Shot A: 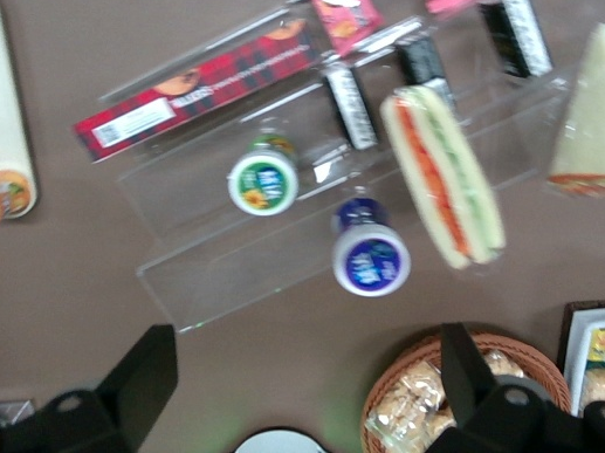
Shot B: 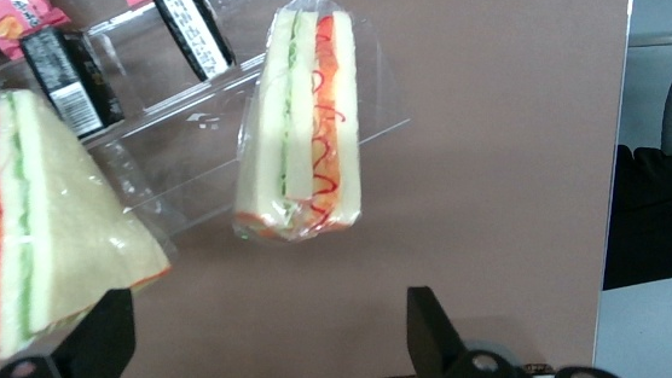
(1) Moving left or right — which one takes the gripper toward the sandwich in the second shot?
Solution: left
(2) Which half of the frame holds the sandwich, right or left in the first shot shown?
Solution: right
